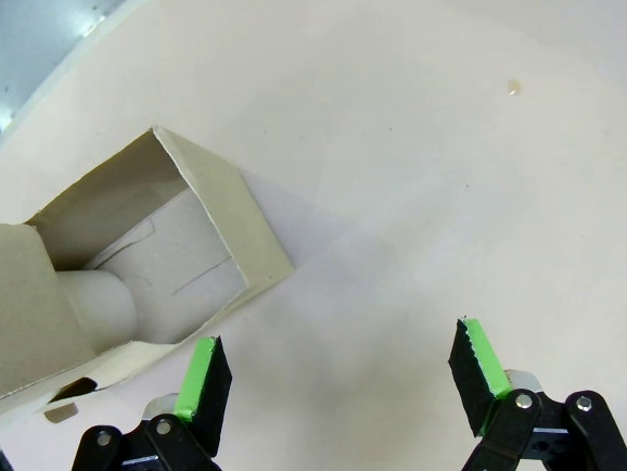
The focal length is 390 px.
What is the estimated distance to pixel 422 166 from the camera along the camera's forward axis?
0.768ft

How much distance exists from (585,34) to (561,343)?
0.227 m

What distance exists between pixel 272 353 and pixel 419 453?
0.384ft

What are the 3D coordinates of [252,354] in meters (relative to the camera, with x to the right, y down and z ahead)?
(-0.040, 0.076, 0.243)

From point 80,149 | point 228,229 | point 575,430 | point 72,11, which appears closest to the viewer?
point 575,430

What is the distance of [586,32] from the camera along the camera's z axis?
0.718 feet

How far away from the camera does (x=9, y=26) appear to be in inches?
47.87

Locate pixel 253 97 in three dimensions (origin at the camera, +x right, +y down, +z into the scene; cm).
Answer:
(-4.1, -9.4, 25.5)

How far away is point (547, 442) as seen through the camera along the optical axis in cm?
7.9

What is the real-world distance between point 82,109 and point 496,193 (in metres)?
0.322

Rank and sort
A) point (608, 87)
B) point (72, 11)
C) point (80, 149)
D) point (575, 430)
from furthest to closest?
point (72, 11) > point (80, 149) > point (608, 87) > point (575, 430)

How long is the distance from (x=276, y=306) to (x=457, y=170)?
0.141m

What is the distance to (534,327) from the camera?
0.709 ft

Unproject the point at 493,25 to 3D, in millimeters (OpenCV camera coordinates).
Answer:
(127, -149, 231)

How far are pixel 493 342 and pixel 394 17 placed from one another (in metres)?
0.225

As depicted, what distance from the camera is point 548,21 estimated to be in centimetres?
22.4

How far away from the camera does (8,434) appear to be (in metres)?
0.279

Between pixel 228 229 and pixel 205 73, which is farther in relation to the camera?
pixel 205 73

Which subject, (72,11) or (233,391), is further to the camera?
(72,11)

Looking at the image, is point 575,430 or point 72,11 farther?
point 72,11

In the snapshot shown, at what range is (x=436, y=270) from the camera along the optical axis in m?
0.229

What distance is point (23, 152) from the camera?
0.951 ft

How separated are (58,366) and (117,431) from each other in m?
0.079
